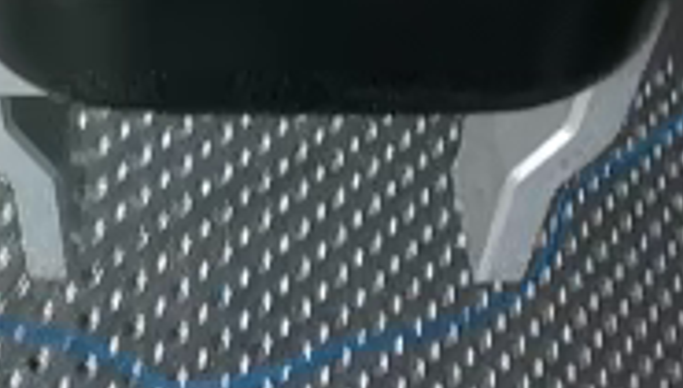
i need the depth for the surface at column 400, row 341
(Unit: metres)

0.527

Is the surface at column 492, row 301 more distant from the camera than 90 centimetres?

no

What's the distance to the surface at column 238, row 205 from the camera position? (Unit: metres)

0.506

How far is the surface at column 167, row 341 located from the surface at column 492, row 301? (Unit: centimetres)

17.7

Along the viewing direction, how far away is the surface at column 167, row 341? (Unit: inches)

18.3

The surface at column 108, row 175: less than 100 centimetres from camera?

yes

